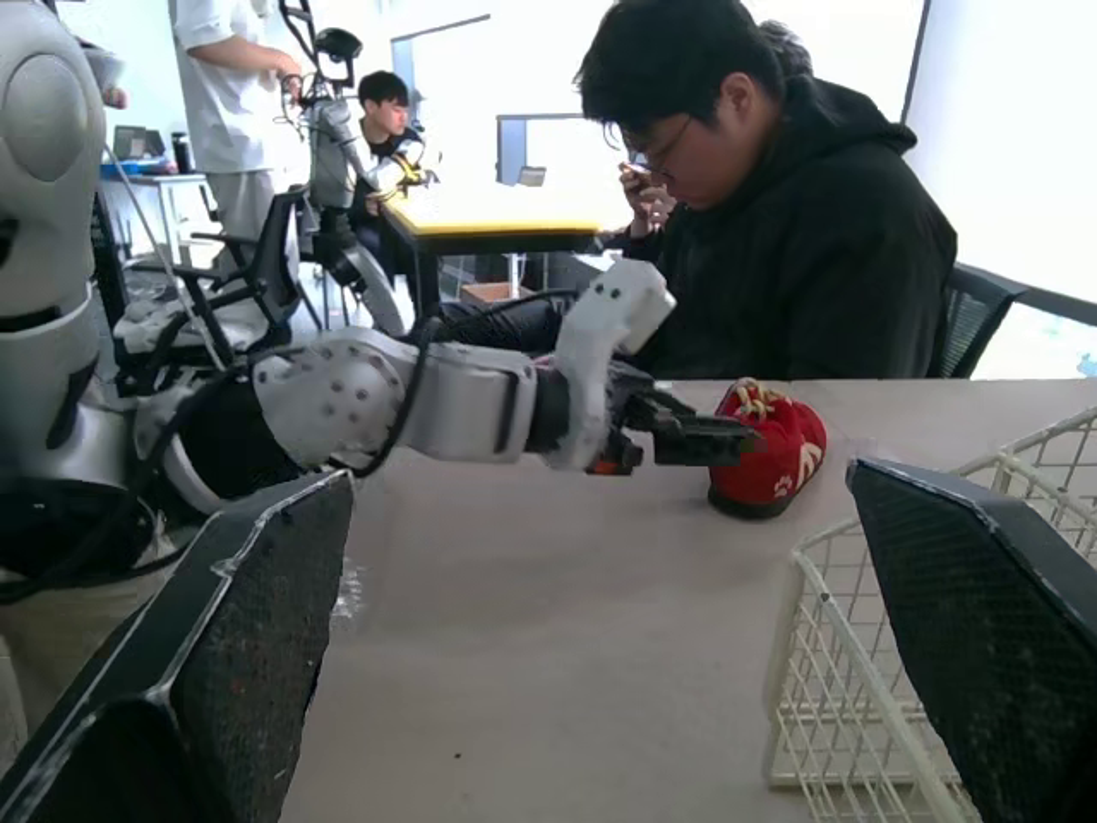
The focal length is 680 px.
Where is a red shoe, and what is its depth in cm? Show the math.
Location: (756, 489)
Edge pixels: (732, 515), (786, 399)
Size in pixels = sqrt((786 - 732)^2 + (515 - 399)^2) = 128 px
Actual size: about 8.7 cm
Depth = focal length * actual size / size in pixels = 680 * 8.7 / 128 = 46.2 cm
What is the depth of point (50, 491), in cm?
26.0
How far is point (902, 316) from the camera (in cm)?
73.9
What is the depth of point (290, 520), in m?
0.079
